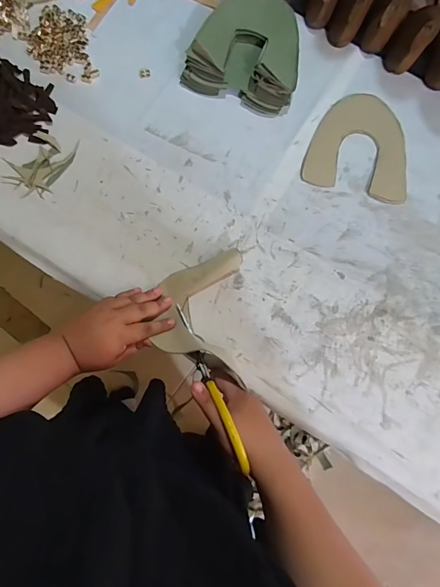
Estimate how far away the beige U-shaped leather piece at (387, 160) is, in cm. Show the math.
Edges: (369, 94), (369, 196)
True size ≈ 15.9 cm
Size in the image = 196 - 94 = 102 px
Focal length ≈ 370 px
Depth = focal length × true size / size in the image = 370 × 15.9 / 102 = 57.7 cm
